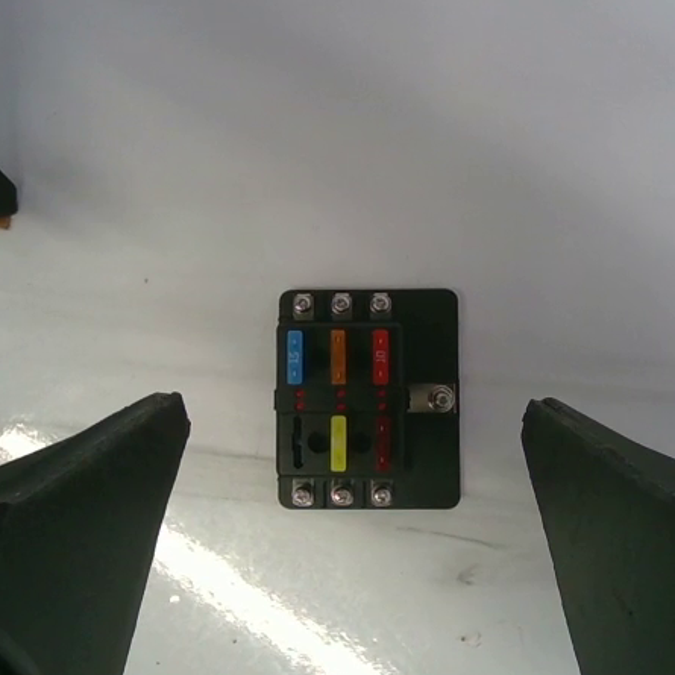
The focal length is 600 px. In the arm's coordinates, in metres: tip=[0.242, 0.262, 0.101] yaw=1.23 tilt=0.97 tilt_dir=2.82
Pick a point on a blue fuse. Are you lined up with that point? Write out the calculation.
Blue fuse: pixel (295, 337)
Going straight down, the gripper lands at: (356, 404)
Offset right in the image ≈ -0.021 m
Offset up in the image ≈ 0.024 m
Image right, in the arm's axes = (cos(yaw), sin(yaw)) = (cos(1.23), sin(1.23)) = (0.334, 0.942)
Image up, in the arm's axes = (-sin(yaw), cos(yaw)) = (-0.942, 0.334)
Move = offset right × image right + offset up × image up = -0.021 × (0.334, 0.942) + 0.024 × (-0.942, 0.334) = (-0.030, -0.012) m
Target = tip + move = (0.242, 0.262) + (-0.030, -0.012) = (0.212, 0.250) m
Distance to move = √((-0.030)² + (-0.012)²) = 0.032 m
Lined up (within 0.02 m)? 0.032 ≥ 0.02, so no
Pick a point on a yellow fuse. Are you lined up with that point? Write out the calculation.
Yellow fuse: pixel (339, 423)
Going straight down, the gripper lands at: (356, 404)
Offset right in the image ≈ -0.006 m
Offset up in the image ≈ -0.006 m
Image right, in the arm's axes = (cos(yaw), sin(yaw)) = (cos(1.23), sin(1.23)) = (0.334, 0.942)
Image up, in the arm's axes = (-sin(yaw), cos(yaw)) = (-0.942, 0.334)
Move = offset right × image right + offset up × image up = -0.006 × (0.334, 0.942) + (-0.006) × (-0.942, 0.334) = (0.004, -0.008) m
Target = tip + move = (0.242, 0.262) + (0.004, -0.008) = (0.246, 0.254) m
Distance to move = √(0.004² + (-0.008)²) = 0.009 m
Lined up (within 0.02 m)? 0.009 < 0.02, so yes
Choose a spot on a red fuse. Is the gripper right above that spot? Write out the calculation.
Red fuse: pixel (379, 340)
Going straight down, the gripper lands at: (356, 404)
Offset right in the image ≈ 0.008 m
Offset up in the image ≈ 0.022 m
Image right, in the arm's axes = (cos(yaw), sin(yaw)) = (cos(1.23), sin(1.23)) = (0.334, 0.942)
Image up, in the arm's axes = (-sin(yaw), cos(yaw)) = (-0.942, 0.334)
Move = offset right × image right + offset up × image up = 0.008 × (0.334, 0.942) + 0.022 × (-0.942, 0.334) = (-0.018, 0.015) m
Target = tip + move = (0.242, 0.262) + (-0.018, 0.015) = (0.224, 0.277) m
Distance to move = √((-0.018)² + 0.015²) = 0.023 m
Lined up (within 0.02 m)? 0.023 ≥ 0.02, so no
